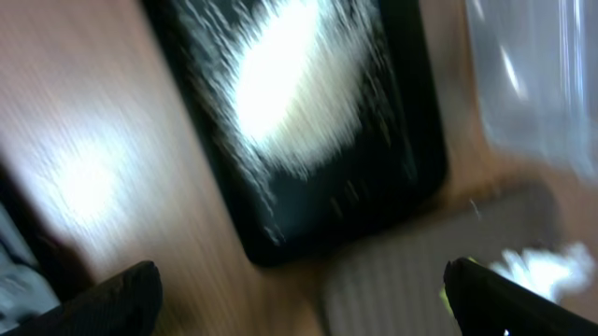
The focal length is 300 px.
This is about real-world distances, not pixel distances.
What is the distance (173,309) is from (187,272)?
0.124 ft

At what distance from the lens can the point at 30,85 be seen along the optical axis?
20.4 cm

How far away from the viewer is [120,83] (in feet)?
0.714

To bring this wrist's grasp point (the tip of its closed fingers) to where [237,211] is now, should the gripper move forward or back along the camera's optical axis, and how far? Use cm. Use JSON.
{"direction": "forward", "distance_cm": 16.2}

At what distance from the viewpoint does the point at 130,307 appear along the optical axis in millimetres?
79

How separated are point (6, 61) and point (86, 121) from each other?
2.22 inches

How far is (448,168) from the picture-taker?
311mm

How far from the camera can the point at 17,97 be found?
0.203 m

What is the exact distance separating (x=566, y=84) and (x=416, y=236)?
233 millimetres

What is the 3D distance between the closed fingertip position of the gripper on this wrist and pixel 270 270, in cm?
19.9

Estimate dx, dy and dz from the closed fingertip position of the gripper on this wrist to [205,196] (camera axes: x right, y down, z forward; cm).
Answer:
(-7.9, -1.0, 15.7)

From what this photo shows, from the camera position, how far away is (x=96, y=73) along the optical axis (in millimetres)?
212

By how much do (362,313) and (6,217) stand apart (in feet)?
1.033

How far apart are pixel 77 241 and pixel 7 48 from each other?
0.141m

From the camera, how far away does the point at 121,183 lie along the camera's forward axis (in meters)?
0.233

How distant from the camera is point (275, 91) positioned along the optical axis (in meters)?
0.245

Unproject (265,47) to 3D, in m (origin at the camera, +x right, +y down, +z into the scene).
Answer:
(-0.028, -0.094, 0.235)

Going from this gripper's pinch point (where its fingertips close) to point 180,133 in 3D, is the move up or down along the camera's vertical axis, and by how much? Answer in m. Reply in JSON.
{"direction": "up", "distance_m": 0.061}

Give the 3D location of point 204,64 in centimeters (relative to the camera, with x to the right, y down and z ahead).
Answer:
(-7.3, -7.8, 22.7)

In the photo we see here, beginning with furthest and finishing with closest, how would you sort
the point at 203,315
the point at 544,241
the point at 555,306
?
the point at 544,241 > the point at 203,315 > the point at 555,306

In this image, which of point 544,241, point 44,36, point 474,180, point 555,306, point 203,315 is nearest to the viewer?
point 555,306

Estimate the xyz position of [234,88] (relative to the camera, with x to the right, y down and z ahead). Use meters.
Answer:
(-0.052, -0.063, 0.236)

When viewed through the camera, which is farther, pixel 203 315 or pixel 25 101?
pixel 203 315

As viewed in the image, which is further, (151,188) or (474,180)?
(474,180)

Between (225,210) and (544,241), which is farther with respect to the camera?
(544,241)

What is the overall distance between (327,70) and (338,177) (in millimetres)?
94

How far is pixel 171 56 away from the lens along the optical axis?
0.716ft
